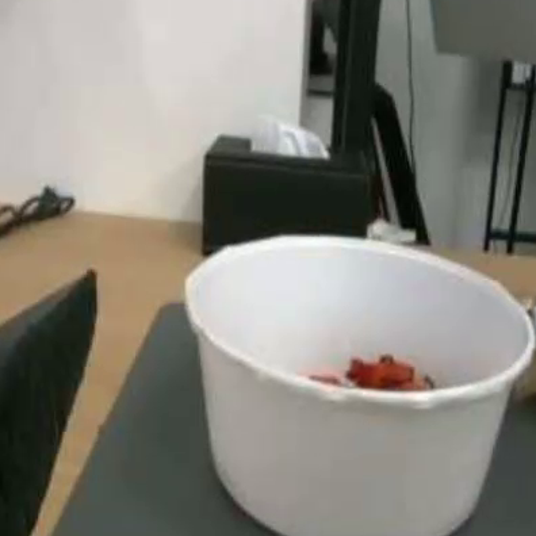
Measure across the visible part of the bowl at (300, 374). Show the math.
True size ~ 18.4 cm
Edge pixels: (194, 334), (494, 447)
Size in the image = sqrt((494 - 194)**2 + (447 - 334)**2) = 321 px
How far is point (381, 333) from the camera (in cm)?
53.7
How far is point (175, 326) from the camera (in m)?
0.627
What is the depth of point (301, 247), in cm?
53.1
